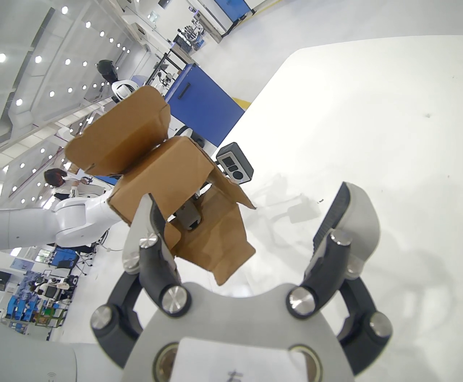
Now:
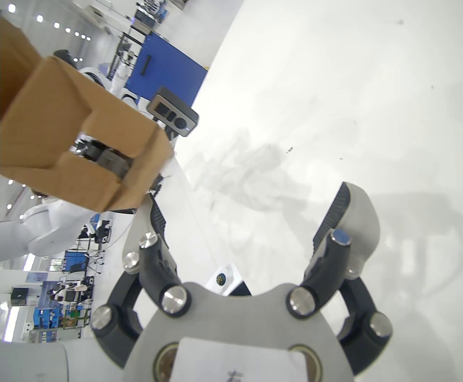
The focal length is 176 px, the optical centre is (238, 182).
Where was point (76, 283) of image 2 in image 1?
[60, 279]
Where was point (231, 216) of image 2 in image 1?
[257, 249]
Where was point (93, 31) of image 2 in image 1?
[134, 45]
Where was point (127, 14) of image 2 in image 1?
[169, 38]
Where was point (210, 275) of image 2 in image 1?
hidden
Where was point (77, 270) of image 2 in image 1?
[64, 267]
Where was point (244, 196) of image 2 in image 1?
[272, 233]
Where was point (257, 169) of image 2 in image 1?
[288, 211]
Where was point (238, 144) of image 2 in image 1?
[270, 184]
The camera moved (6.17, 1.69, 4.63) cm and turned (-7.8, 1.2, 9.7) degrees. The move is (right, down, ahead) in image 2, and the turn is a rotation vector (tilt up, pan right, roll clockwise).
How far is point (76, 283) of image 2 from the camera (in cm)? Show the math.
Same point in image 1: (60, 279)
Lens distortion: too large to triangulate
Depth ≈ 412.6 cm
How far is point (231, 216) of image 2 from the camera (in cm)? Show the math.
Same point in image 1: (257, 249)
Lens distortion: small
Corrected for the turn = (257, 249) rotated by (7.8, -1.2, -9.7) degrees = (261, 219)
Shift in x = 261 - 231 = 30 px
Pixels from centre = 261 - 238 = 23 px
Depth = (focal length × move right - pixels from centre × move ahead) / shift = (176 × 6.17 - 23 × 4.63) / 30 = (1085.92 - 106.49) / 30 = 979.43 / 30 = 32.6 cm
